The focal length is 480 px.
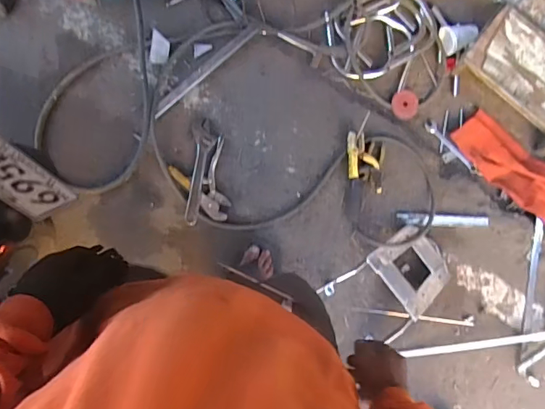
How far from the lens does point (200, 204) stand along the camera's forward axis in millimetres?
1266

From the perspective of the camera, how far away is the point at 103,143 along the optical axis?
1257 millimetres

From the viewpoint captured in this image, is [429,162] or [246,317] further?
[429,162]

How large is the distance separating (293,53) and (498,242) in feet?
2.679

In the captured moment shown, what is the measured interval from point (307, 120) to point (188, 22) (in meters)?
0.424

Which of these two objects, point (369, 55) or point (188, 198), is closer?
point (188, 198)

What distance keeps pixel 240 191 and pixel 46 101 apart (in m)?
0.558

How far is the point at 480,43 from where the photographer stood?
1.292 metres

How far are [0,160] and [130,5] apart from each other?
0.693 metres

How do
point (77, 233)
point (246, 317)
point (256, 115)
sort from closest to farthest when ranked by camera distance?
point (246, 317), point (77, 233), point (256, 115)

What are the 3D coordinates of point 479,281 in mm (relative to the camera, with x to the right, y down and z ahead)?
(595, 220, 1374)

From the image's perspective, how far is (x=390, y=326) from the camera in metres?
1.314

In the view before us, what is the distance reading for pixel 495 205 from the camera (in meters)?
1.419

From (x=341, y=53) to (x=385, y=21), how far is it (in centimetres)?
17.1

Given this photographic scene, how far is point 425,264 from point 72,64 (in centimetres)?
109.3

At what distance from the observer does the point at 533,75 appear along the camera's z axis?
4.320 ft

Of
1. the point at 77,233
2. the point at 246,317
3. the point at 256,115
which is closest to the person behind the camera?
the point at 246,317

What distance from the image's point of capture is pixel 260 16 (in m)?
1.398

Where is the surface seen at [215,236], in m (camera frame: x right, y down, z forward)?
(-0.153, 0.085, 1.286)

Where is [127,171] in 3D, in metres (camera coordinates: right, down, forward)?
(-0.381, -0.087, 1.260)

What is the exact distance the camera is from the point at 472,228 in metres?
1.384

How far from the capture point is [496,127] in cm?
146.2

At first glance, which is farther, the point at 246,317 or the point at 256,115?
the point at 256,115
